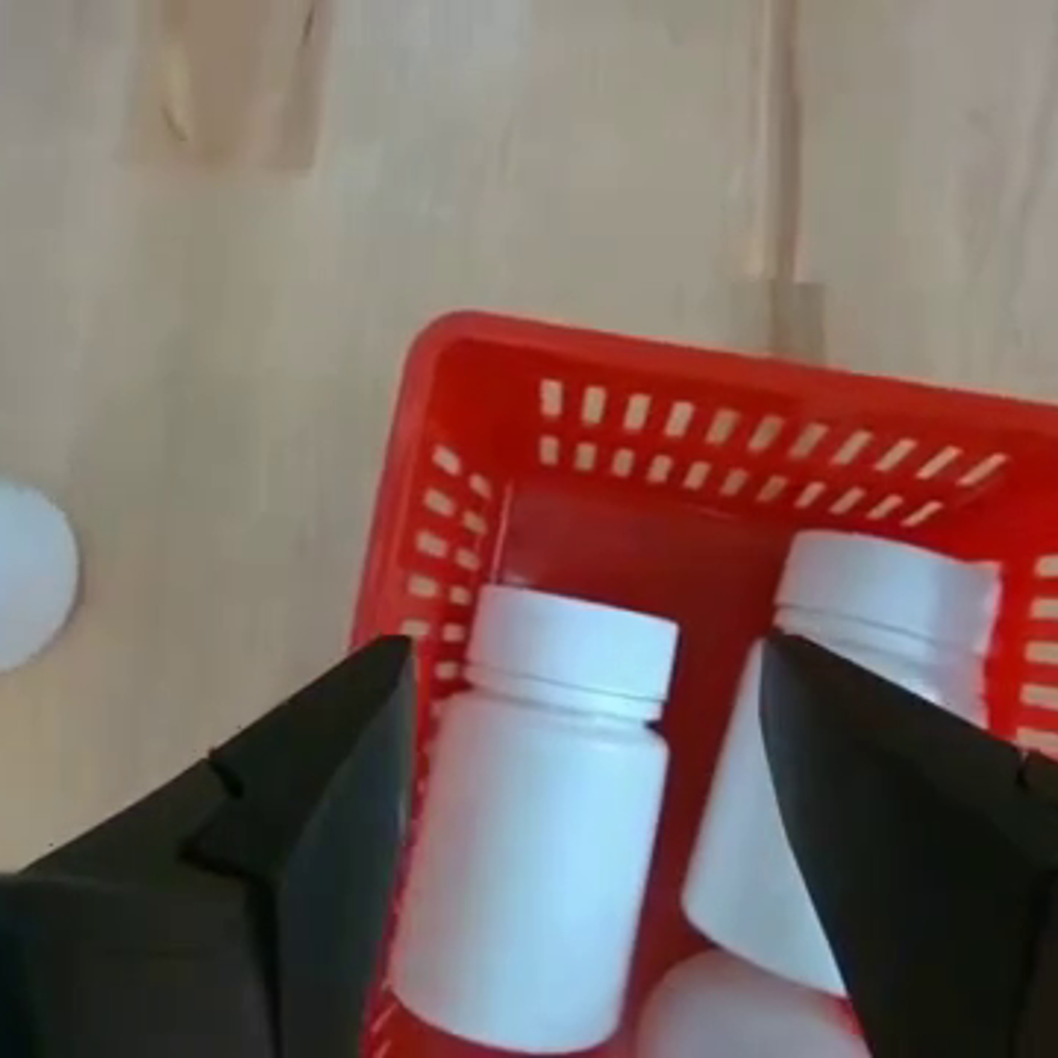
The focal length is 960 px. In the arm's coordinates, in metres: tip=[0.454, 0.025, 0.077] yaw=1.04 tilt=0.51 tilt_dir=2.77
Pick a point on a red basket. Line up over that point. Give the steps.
Red basket: pixel (618, 465)
Where the gripper would land: (608, 677)
Gap right in the picture: about 0.003 m
Gap up in the picture: about 0.039 m
Picture right, in the arm's axes = (cos(yaw), sin(yaw)) = (cos(1.04), sin(1.04)) = (0.506, 0.862)
Picture up, in the arm's axes = (-sin(yaw), cos(yaw)) = (-0.862, 0.506)
Move = gap right * picture right + gap up * picture up = 0.003 * (0.506, 0.862) + 0.039 * (-0.862, 0.506) = (-0.032, 0.022) m
New position = tip + move = (0.454, 0.025) + (-0.032, 0.022) = (0.422, 0.047) m
Distance to move = sqrt((-0.032)^2 + 0.022^2) = 0.039 m
Lined up before the move (within 0.02 m)? 0.039 >= 0.02, so no
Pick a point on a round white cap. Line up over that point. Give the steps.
Round white cap: pixel (577, 645)
Where the gripper would land: (608, 677)
Gap right in the picture: about -0.004 m
Gap up in the picture: about 0.006 m
Picture right, in the arm's axes = (cos(yaw), sin(yaw)) = (cos(1.04), sin(1.04)) = (0.506, 0.862)
Picture up, in the arm's axes = (-sin(yaw), cos(yaw)) = (-0.862, 0.506)
Move = gap right * picture right + gap up * picture up = -0.004 * (0.506, 0.862) + 0.006 * (-0.862, 0.506) = (-0.007, 0.000) m
New position = tip + move = (0.454, 0.025) + (-0.007, 0.000) = (0.447, 0.025) m
Distance to move = sqrt((-0.007)^2 + 0.000^2) = 0.007 m
Lined up before the move (within 0.02 m)? 0.007 < 0.02, so yes
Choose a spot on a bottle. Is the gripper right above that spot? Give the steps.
Bottle: pixel (539, 812)
Where the gripper would land: (608, 677)
Gap right in the picture: about -0.011 m
Gap up in the picture: about -0.021 m
Picture right, in the arm's axes = (cos(yaw), sin(yaw)) = (cos(1.04), sin(1.04)) = (0.506, 0.862)
Picture up, in the arm's axes = (-sin(yaw), cos(yaw)) = (-0.862, 0.506)
Move = gap right * picture right + gap up * picture up = -0.011 * (0.506, 0.862) + (-0.021) * (-0.862, 0.506) = (0.013, -0.020) m
New position = tip + move = (0.454, 0.025) + (0.013, -0.020) = (0.467, 0.005) m
Distance to move = sqrt(0.013^2 + (-0.020)^2) = 0.024 m
Lined up (within 0.02 m)? 0.024 >= 0.02, so no
